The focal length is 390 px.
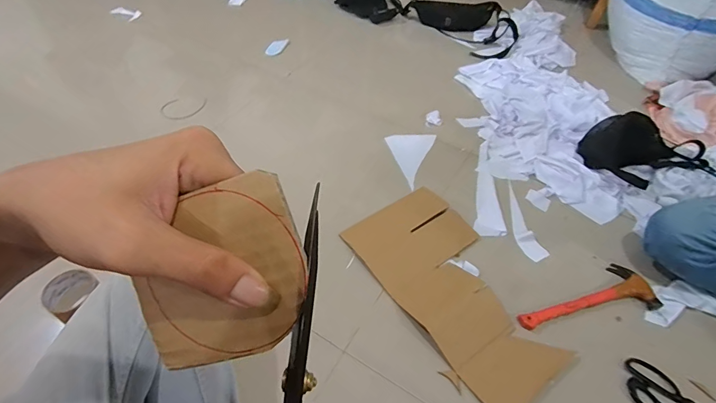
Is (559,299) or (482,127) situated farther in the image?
(482,127)

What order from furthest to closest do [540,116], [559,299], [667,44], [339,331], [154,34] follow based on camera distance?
1. [154,34]
2. [667,44]
3. [540,116]
4. [559,299]
5. [339,331]

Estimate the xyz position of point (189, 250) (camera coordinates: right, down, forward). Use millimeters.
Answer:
(-73, 21, 168)

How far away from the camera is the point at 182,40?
61.60 inches

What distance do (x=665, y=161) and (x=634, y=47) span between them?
0.53 m

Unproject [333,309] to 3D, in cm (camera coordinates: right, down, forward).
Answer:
(-4.6, 19.8, 72.1)

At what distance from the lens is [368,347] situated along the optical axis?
0.67 metres

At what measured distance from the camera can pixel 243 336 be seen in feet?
0.65

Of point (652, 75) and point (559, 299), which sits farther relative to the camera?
point (652, 75)

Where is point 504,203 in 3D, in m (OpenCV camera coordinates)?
(0.336, 0.006, 0.910)

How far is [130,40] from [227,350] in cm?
189.0

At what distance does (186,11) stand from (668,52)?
66.25 inches

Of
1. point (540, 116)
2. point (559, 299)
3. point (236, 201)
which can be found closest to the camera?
point (236, 201)

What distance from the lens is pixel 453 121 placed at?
1.11 m

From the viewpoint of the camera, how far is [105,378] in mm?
474

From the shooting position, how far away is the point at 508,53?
132.8 cm

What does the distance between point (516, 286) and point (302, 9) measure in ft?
4.21

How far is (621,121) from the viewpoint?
3.088 feet

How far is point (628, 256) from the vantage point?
84.4 cm

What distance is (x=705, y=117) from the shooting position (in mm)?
1105

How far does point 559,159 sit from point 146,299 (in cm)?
99.5

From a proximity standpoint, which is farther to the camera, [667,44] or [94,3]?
[94,3]

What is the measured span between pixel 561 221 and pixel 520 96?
0.43m
